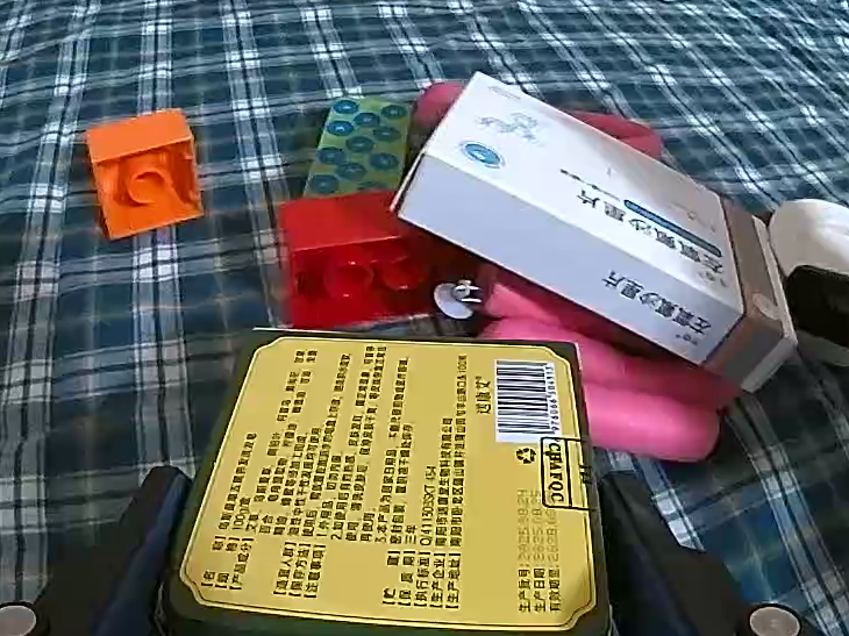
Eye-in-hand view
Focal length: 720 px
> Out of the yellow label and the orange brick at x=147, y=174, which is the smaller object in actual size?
The orange brick.
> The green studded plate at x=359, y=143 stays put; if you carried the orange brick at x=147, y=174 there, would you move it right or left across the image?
Right.
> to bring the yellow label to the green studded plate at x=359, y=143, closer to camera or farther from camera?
Farther.
